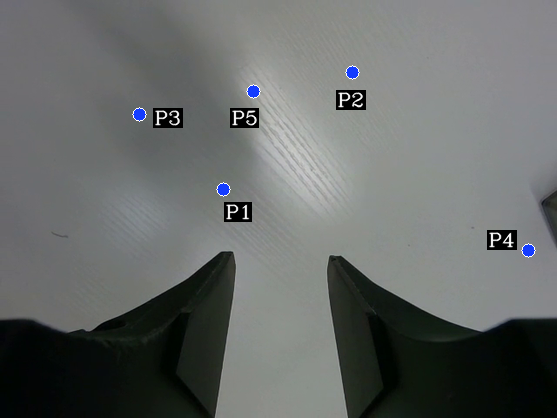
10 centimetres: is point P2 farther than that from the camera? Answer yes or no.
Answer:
Yes
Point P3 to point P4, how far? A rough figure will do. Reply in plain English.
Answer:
A string stretched from point P3 to point P4 would measure 37 centimetres.
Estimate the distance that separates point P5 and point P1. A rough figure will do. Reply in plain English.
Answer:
Point P1 lies at a distance from point P5 of about 7 centimetres.
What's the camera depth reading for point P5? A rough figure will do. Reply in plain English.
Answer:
The camera is separated from point P5 by 24 centimetres.
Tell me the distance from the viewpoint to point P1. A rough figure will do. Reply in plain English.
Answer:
The distance from the camera to point P1 is 26 centimetres.
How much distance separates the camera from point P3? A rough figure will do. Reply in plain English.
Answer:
The distance between the lens and point P3 is 23 centimetres.
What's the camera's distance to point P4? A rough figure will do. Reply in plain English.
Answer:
Relative to the camera, point P4 sits at a depth of 34 centimetres.
